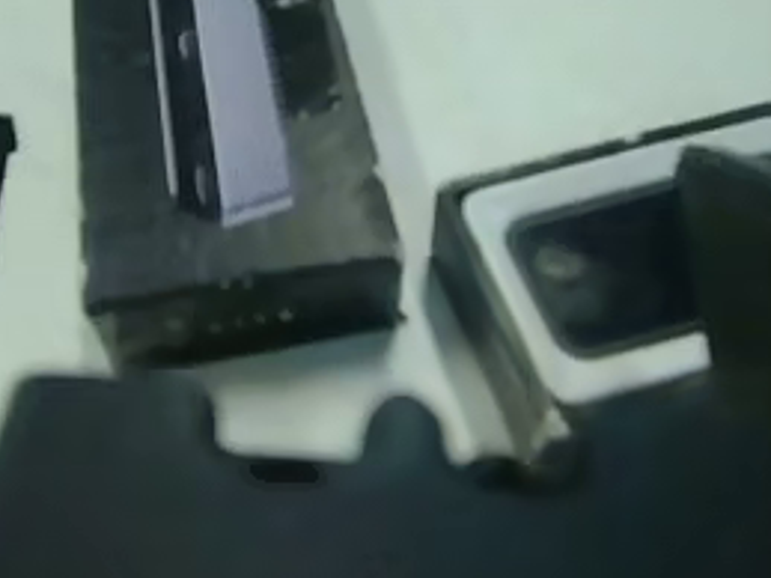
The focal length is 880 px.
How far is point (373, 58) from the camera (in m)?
0.222
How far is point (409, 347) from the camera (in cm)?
17.9
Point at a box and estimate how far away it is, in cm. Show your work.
Pixel: (239, 218)
Edge pixels: (78, 135), (359, 100)
Size in the image = sqrt((359 - 78)**2 + (135 - 100)**2) = 283 px
Real size ~ 5.7 cm
Distance from the camera = focal length * real size / size in the image = 880 * 5.7 / 283 = 17.7 cm
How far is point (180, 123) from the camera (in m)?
0.176
